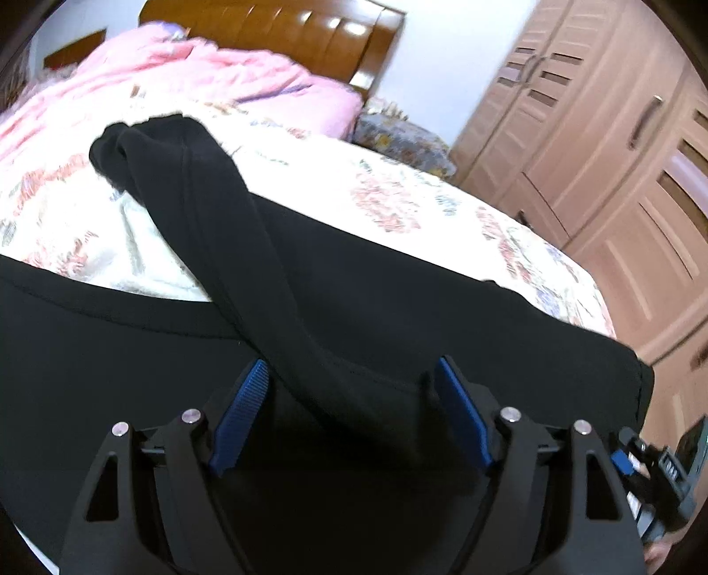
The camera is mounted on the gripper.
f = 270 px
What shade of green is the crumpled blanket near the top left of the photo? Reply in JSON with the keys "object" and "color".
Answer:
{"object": "crumpled blanket", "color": "pink, not green"}
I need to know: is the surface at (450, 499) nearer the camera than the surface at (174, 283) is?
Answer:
Yes.
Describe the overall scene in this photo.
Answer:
A black garment is spread over a bed with a floral sheet, with pink bedding bunched up toward a wooden headboard. Wooden cabinets with slatted panels line the right side of the room. Dark gripper fingers with blue pads reach in from the bottom of the view.
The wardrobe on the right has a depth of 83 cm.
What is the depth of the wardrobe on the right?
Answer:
The wardrobe on the right is 83 cm deep.
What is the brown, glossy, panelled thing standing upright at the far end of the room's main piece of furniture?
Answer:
It is the headboard of a bed.
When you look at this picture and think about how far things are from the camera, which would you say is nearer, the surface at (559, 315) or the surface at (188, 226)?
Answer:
surface at (188, 226)
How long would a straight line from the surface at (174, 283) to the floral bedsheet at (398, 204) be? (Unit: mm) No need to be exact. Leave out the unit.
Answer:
233
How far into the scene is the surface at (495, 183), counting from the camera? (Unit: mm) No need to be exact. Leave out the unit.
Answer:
946
